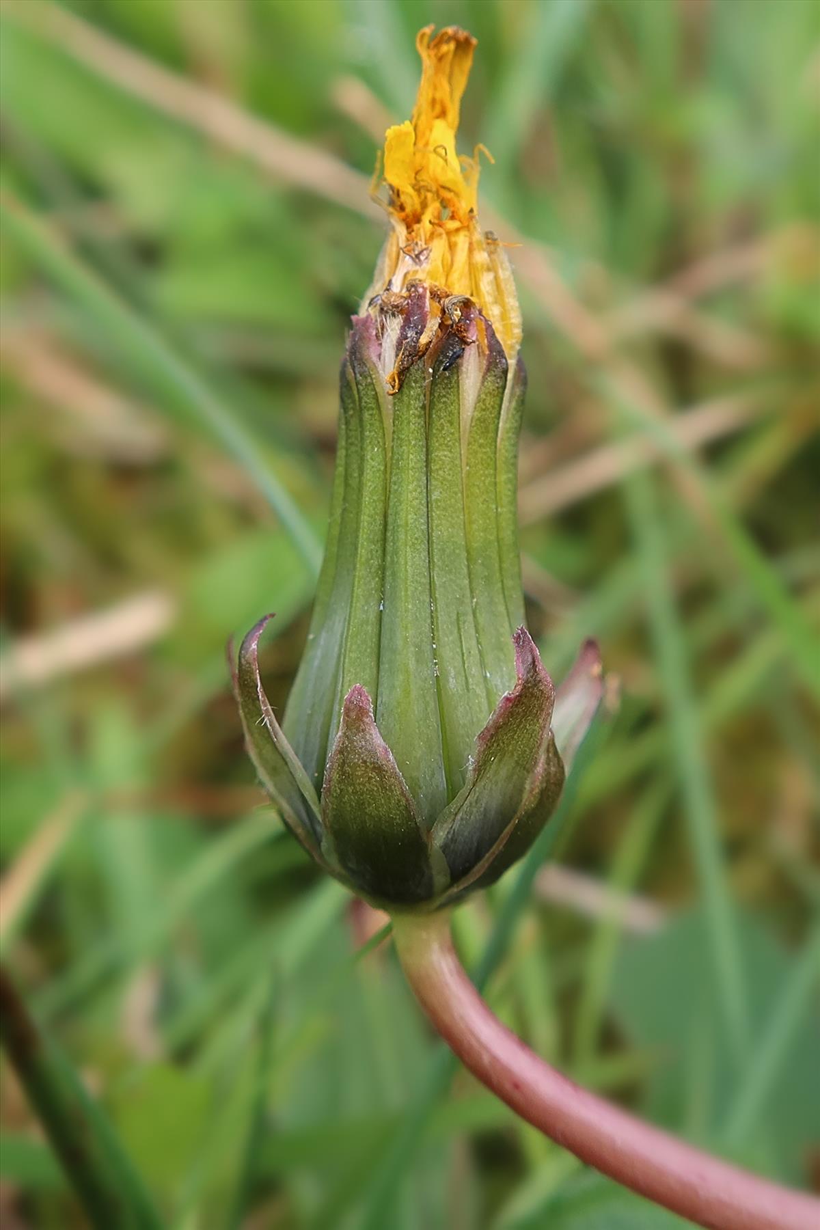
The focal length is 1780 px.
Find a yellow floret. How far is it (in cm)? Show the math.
Pixel: (441, 196)
Opposite edges: (419, 31), (508, 356)
Span in pixels = sqrt((508 - 419)**2 + (356 - 31)**2) = 337 px
True span ~ 1.1 cm
Depth = focal length * true span / span in pixels = 1780 * 1.1 / 337 = 5.8 cm
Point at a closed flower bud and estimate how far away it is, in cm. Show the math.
Pixel: (421, 562)
Opposite edges: (408, 907), (445, 33)
Span in pixels = sqrt((445 - 408)**2 + (907 - 33)**2) = 875 px
True span ~ 2.8 cm
Depth = focal length * true span / span in pixels = 1780 * 2.8 / 875 = 5.7 cm
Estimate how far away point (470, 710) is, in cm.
5.7
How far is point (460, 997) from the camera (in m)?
0.056
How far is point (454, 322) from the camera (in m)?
0.057
